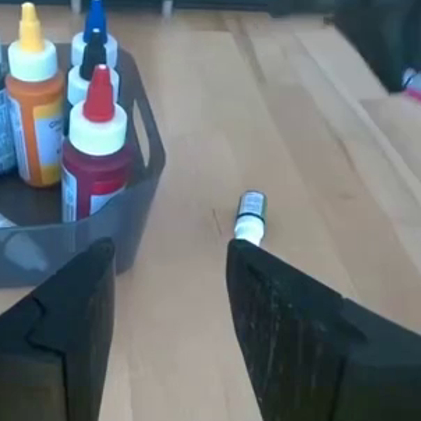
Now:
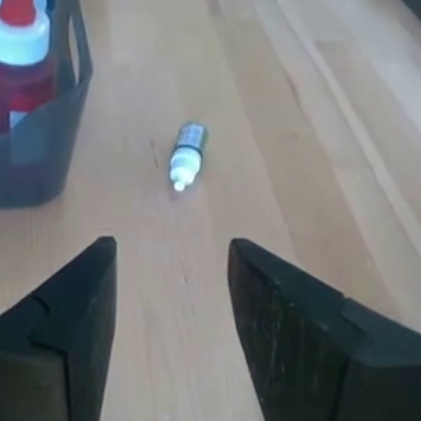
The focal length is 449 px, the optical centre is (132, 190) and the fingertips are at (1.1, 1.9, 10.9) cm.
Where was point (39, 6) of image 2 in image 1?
[115, 100]
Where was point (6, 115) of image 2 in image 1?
[87, 199]
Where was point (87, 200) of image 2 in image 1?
[157, 270]
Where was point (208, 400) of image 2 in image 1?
out of view
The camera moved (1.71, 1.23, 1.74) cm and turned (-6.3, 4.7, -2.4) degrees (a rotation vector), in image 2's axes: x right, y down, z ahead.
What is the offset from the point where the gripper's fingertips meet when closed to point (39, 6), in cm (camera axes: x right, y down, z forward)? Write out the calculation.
In image 1: (115, 100)
Lens distortion: small
Corrected for the turn = (115, 100) rotated by (6.3, -4.7, 2.4) degrees = (82, 45)
Parallax in x = 82 - 39 = 43 px
Pixels from centre = 82 - 132 = -50 px
Depth = (focal length * move right - pixels from centre * move ahead) / parallax = (449 * 1.71 - (-50) * 1.74) / 43 = (767.79 - (-87)) / 43 = 854.79 / 43 = 19.9 cm
Right of the camera = (x - centre x) * depth / focal length = (39 - 132) * 19.9 / 449 = -4.1 cm
Down from the camera = (y - centre y) * depth / focal length = (6 - 190) * 19.9 / 449 = -8.2 cm
From the fingertips = (right, down, depth) - fingertips = (-4.1, -8.2, 19.9) - (1.1, 1.9, 10.9) = (-5.2, -10.1, 9.0) cm
If I closed now, would that point be between the fingertips? no
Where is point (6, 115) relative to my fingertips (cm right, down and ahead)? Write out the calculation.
In image 1: (87, 199)
Lens distortion: small
Corrected for the turn = (87, 199) rotated by (6.3, -4.7, 2.4) degrees = (50, 147)
Parallax in x = 50 - 6 = 44 px
Pixels from centre = 50 - 132 = -82 px
Depth = (focal length * move right - pixels from centre * move ahead) / parallax = (449 * 1.71 - (-82) * 1.74) / 44 = (767.79 - (-142.68)) / 44 = 910.47 / 44 = 20.7 cm
Right of the camera = (x - centre x) * depth / focal length = (6 - 132) * 20.7 / 449 = -5.8 cm
Down from the camera = (y - centre y) * depth / focal length = (115 - 190) * 20.7 / 449 = -3.5 cm
From the fingertips = (right, down, depth) - fingertips = (-5.8, -3.5, 20.7) - (1.1, 1.9, 10.9) = (-6.9, -5.4, 9.8) cm
If I closed now, would that point be between the fingertips? no
